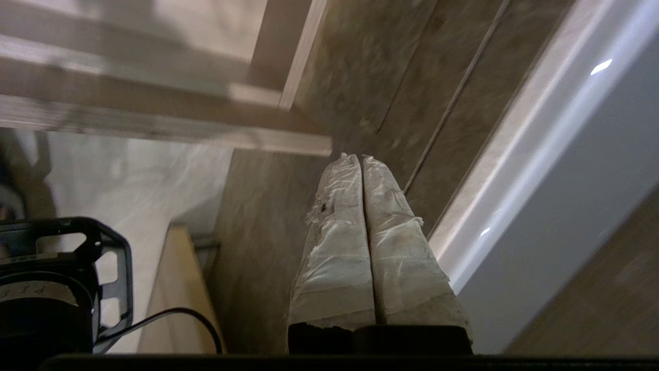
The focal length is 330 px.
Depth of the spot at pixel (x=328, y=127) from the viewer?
21.8 in from the camera.
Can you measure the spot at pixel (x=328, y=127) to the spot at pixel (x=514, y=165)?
Just about 11.3 in.
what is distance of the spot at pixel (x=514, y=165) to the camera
14.7 in from the camera.
